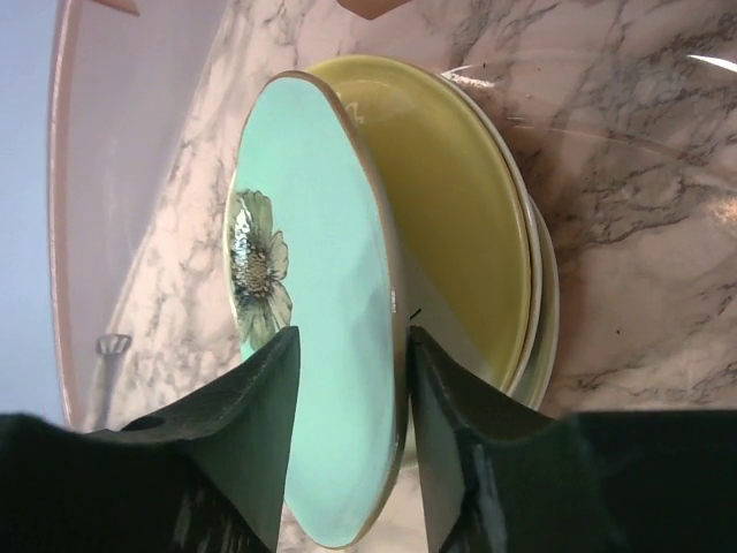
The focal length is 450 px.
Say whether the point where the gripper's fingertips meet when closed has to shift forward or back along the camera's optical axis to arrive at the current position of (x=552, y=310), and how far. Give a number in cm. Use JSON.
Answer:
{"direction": "forward", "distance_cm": 3.6}

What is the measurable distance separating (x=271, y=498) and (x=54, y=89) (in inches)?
8.51

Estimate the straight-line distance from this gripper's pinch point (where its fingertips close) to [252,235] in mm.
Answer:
130

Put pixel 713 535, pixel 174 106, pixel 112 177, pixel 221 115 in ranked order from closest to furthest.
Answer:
pixel 713 535 < pixel 221 115 < pixel 174 106 < pixel 112 177

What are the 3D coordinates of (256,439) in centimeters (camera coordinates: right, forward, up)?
(-2.3, 8.8, -3.1)

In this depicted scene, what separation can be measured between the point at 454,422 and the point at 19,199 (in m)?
0.54

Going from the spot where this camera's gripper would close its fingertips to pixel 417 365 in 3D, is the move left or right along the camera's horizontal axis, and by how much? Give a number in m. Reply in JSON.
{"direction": "right", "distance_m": 0.018}

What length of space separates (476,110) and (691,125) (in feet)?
0.28

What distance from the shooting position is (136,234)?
1.900 feet

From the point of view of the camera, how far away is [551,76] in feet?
0.69

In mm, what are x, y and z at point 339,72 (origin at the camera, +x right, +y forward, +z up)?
(-16, 216, 99)

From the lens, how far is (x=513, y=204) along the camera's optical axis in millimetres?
171

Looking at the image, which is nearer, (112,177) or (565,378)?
(565,378)

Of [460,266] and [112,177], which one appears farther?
[112,177]

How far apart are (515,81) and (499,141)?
70 millimetres

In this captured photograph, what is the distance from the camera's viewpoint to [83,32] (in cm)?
36.0

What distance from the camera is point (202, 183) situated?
453 mm

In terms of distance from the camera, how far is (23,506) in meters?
0.04

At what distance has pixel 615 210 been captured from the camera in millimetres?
198

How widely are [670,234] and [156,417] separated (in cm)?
19.8

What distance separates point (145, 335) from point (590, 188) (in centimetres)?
58.5

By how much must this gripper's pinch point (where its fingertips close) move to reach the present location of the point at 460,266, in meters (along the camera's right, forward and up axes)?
(0.043, 0.041, 0.025)

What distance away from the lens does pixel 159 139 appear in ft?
1.58

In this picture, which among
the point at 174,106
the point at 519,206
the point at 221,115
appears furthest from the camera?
the point at 174,106

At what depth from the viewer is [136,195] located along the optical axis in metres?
0.53

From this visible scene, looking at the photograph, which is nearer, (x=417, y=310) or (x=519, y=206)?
(x=519, y=206)

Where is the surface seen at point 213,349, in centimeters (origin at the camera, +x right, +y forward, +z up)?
(-16.6, 47.5, -7.4)
